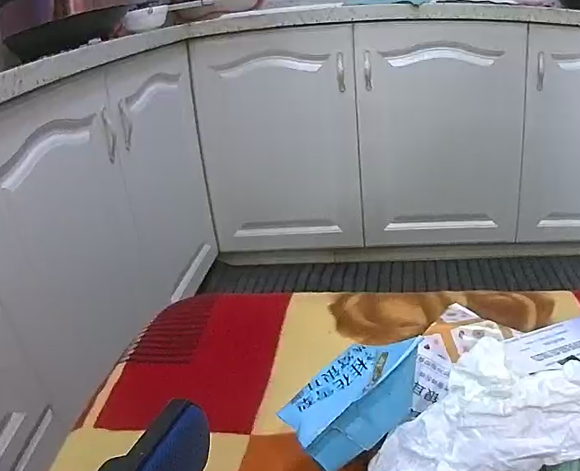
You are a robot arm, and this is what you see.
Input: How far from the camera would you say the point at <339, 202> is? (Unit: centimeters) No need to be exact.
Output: about 145 centimeters
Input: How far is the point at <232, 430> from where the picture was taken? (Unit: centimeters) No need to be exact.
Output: about 33 centimeters
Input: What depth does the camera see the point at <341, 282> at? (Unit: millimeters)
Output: about 1443 millimeters
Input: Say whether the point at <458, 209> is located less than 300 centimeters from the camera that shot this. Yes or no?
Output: yes
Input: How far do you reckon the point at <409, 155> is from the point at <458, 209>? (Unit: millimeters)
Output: about 219 millimeters
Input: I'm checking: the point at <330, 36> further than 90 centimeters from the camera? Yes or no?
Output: yes
